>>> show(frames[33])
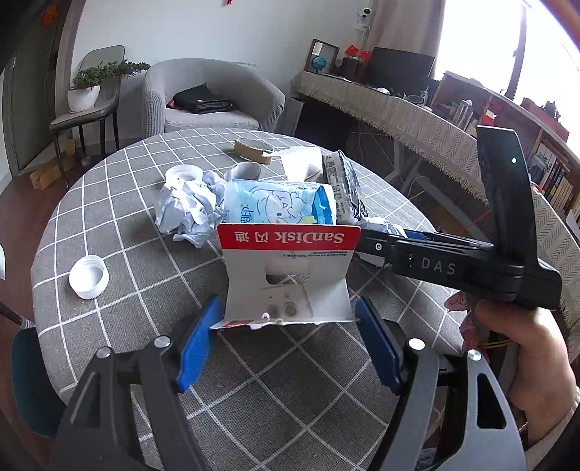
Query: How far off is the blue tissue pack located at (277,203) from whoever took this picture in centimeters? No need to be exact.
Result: Maybe 14 cm.
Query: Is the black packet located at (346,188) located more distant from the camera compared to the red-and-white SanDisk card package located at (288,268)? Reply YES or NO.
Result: YES
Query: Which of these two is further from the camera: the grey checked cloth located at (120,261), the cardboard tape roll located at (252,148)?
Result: Looks like the cardboard tape roll.
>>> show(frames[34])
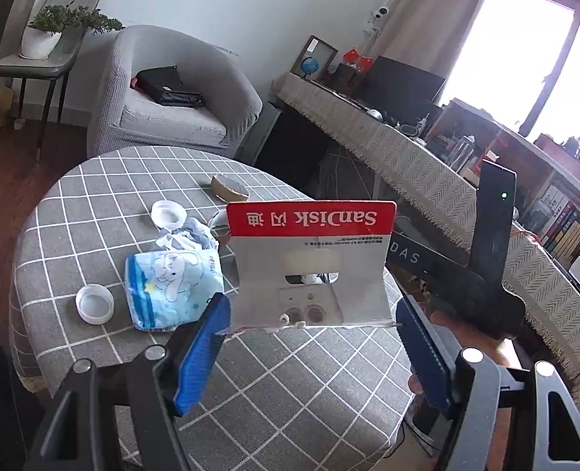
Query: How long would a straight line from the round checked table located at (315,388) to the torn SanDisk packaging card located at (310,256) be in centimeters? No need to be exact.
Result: Roughly 14 cm in a straight line.
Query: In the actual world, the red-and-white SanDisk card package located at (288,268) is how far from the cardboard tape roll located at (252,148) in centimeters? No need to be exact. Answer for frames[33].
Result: Around 20 cm, point to point.
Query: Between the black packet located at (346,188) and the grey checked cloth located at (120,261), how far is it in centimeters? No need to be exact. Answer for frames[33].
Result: Estimated: 19 cm.
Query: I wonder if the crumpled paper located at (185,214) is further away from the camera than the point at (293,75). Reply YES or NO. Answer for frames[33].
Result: NO
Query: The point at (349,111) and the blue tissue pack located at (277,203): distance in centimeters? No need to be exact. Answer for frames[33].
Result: Straight line: 115 cm.
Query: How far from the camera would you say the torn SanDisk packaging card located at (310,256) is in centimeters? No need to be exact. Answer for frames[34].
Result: Looks like 13 cm.
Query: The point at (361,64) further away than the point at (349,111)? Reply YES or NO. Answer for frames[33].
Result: YES
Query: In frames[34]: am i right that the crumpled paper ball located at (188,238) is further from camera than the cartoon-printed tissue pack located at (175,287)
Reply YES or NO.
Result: YES
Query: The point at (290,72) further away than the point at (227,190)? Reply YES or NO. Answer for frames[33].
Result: YES
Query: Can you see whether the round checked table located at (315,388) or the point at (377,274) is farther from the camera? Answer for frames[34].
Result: The round checked table located at (315,388) is more distant.
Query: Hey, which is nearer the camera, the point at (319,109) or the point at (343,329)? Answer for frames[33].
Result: The point at (343,329) is nearer.
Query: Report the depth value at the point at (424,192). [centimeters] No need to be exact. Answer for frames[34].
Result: The depth is 85 cm.
